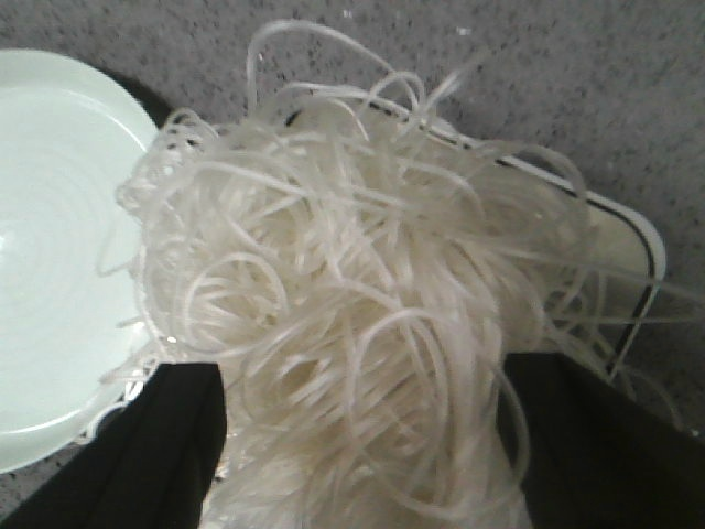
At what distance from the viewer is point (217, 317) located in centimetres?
15.3

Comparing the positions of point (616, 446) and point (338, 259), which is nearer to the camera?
point (616, 446)

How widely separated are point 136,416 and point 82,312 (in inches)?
6.49

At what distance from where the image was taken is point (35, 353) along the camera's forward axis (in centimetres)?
24.0

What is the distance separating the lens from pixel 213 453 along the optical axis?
0.101 m

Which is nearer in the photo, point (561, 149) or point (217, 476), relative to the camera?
point (217, 476)

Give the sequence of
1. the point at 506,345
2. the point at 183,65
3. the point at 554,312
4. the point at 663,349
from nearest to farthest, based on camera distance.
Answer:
1. the point at 506,345
2. the point at 554,312
3. the point at 663,349
4. the point at 183,65

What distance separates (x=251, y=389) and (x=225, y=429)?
27mm

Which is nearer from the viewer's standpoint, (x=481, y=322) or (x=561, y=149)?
(x=481, y=322)

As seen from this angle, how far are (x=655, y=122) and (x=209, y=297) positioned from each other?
0.189 meters

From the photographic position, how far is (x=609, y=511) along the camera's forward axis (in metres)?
0.075

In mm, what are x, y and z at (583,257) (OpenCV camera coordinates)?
(74, 2, 173)

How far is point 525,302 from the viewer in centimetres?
13.2

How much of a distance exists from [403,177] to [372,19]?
135 mm

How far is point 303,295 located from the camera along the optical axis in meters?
0.139

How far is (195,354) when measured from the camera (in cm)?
15.0

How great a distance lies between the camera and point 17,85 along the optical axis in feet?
0.838

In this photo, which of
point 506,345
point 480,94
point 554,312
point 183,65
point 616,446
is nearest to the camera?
point 616,446

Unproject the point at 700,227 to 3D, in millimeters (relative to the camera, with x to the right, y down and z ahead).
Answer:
(136, -9, 212)

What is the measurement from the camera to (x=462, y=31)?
241 millimetres

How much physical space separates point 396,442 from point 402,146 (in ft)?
0.278

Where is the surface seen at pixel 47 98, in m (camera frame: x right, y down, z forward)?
(-0.140, -0.071, 0.255)

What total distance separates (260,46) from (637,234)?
178 millimetres
